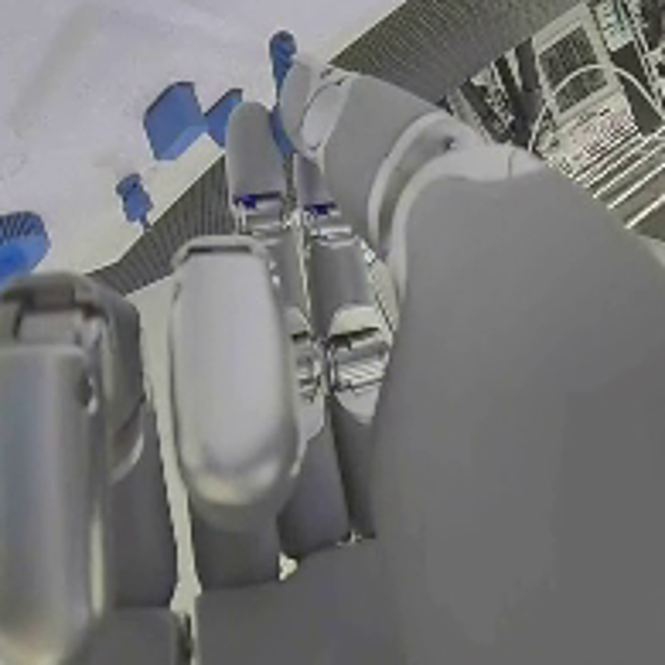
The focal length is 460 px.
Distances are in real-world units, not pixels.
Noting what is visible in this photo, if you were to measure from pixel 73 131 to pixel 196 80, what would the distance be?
0.052 m

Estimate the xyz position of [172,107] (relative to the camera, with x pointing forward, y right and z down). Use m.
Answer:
(0.169, -0.066, -0.068)

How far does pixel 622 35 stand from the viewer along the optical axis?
2575mm

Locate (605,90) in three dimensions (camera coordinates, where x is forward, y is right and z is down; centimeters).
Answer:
(217.5, 156.0, -112.1)

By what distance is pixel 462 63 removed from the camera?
1.442ft

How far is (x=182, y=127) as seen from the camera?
0.561ft

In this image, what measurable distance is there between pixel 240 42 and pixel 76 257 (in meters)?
0.170

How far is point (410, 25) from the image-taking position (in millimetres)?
271

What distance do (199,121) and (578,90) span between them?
2794 mm

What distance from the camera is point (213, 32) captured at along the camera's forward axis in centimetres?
15.4

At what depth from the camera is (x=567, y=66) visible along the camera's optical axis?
2.221m

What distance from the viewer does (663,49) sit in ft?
8.114

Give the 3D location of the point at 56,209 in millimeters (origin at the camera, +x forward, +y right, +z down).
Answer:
(201, -134, -42)

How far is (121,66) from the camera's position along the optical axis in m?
0.140

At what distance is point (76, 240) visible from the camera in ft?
0.817
